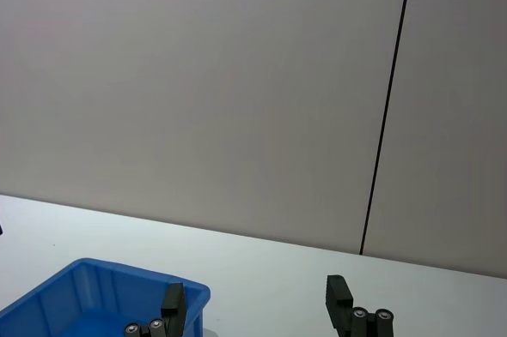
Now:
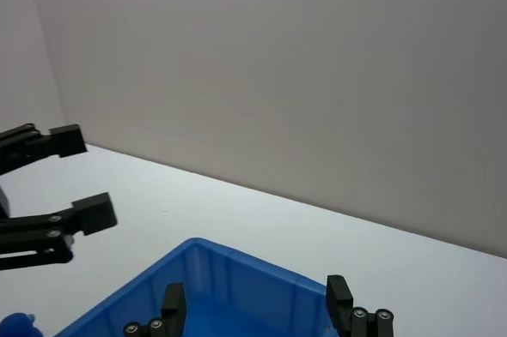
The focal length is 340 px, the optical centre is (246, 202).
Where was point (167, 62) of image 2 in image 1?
[53, 109]
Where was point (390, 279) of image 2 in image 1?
[255, 277]
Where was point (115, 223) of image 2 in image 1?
[1, 233]
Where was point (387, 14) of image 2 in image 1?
[232, 75]
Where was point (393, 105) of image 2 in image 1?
[246, 142]
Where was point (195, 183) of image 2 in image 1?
[88, 219]
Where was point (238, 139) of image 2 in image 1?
[126, 176]
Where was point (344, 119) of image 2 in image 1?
[212, 154]
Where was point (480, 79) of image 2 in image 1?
[299, 122]
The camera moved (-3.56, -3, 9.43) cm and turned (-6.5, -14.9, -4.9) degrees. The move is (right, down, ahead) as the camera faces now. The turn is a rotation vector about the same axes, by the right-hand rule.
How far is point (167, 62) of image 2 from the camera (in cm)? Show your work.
In image 1: (53, 109)
Lens distortion: small
Corrected for the turn = (53, 109) rotated by (6.5, 14.9, 4.9) degrees = (161, 66)
Parallax in x = 161 − 167 = -6 px, too small to triangulate
Depth by eye ≈ 59.6 cm
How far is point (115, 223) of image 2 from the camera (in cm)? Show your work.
In image 1: (1, 233)
Lens distortion: small
Corrected for the turn = (1, 233) rotated by (6.5, 14.9, 4.9) degrees = (116, 178)
Parallax in y = 178 − 223 = -45 px
Pixels from centre = 178 − 202 = -24 px
Depth = (focal length × move down − pixels from centre × move ahead) / parallax = (340 × (-3) − (-24) × 9.43) / (-45) = (-1020 − (-226.32)) / (-45) = -793.68 / (-45) = 17.6 cm
